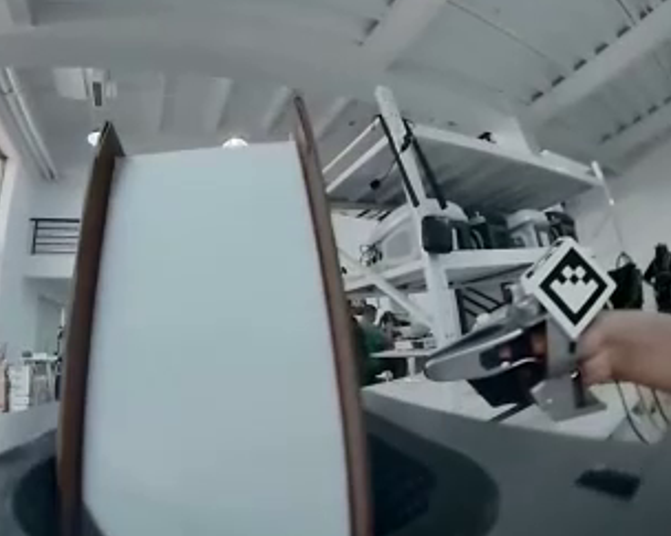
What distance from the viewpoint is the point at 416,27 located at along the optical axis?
1636 mm

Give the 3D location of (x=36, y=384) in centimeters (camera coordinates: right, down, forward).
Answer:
(-404.9, 189.2, 341.1)

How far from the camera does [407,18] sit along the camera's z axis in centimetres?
159.7

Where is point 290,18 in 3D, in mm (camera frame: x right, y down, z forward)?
(-164, -1375, 1554)

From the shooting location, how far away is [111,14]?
3.474 feet

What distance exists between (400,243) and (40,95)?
6.560m

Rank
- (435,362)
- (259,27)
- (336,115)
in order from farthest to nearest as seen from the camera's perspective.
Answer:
1. (336,115)
2. (259,27)
3. (435,362)

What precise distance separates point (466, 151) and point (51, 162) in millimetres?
7424

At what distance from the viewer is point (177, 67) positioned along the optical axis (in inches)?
54.56

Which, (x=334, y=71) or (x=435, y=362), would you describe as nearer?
(x=435, y=362)

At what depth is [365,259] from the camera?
4.755ft

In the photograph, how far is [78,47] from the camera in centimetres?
102.6

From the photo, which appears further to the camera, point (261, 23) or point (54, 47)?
point (261, 23)

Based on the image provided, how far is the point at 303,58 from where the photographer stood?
1610mm

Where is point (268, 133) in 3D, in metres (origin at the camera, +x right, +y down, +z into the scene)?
(-1.568, -3.406, 7.888)

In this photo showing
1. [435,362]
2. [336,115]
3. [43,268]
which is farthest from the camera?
[336,115]

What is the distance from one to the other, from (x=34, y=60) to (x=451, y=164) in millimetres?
1991

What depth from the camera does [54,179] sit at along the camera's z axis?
5.419 meters

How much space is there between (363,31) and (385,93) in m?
1.113

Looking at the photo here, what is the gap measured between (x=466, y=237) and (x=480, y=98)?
5.679 feet

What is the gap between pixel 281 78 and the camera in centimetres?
169.6

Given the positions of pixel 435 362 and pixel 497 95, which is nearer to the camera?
pixel 435 362

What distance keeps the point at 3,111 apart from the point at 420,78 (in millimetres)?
5941
